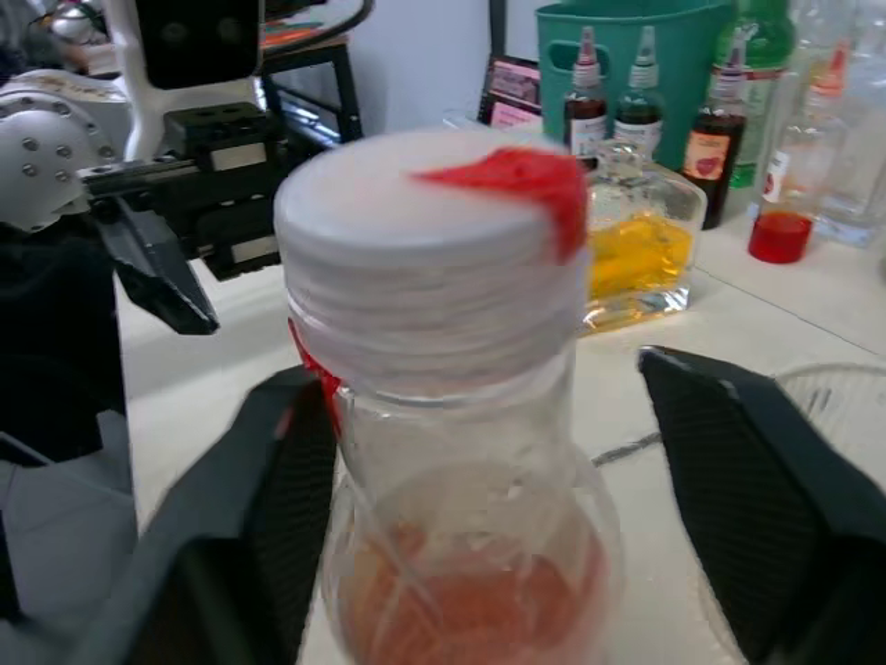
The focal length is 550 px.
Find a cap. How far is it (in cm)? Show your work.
Pixel: (644, 72)
Endpoints: (643, 29), (643, 87)
Size in pixels = 87 - 29 = 58 px
True size ≈ 4.3 cm
Depth = focal length · true size / size in pixels = 550 · 4.3 / 58 = 40.8 cm
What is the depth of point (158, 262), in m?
0.144
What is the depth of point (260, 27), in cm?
18.9
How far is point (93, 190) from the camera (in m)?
0.159
